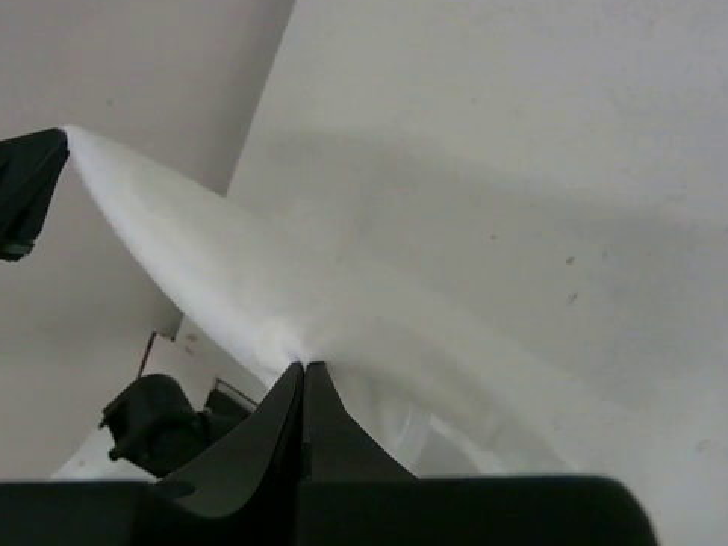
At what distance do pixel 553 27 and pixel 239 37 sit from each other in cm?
52.9

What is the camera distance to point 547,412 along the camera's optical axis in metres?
0.399

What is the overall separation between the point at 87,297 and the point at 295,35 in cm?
45.1

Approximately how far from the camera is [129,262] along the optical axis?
0.819 meters

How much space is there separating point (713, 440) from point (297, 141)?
0.535m

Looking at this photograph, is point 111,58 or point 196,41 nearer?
point 111,58

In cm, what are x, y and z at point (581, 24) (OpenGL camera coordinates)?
(16.6, 19.0, -47.2)

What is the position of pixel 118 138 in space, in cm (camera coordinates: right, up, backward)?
(-32.9, 18.1, -78.5)

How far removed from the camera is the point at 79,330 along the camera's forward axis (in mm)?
789

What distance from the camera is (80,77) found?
0.741m

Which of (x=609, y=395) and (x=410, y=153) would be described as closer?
(x=609, y=395)

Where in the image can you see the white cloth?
(203, 269)

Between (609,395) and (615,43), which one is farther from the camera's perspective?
(615,43)

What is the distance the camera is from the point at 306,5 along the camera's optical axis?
2.630 ft

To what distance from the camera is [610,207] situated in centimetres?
41.0

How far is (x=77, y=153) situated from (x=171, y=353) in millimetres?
478

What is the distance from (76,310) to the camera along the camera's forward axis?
78.2 centimetres

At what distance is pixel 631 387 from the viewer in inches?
14.41
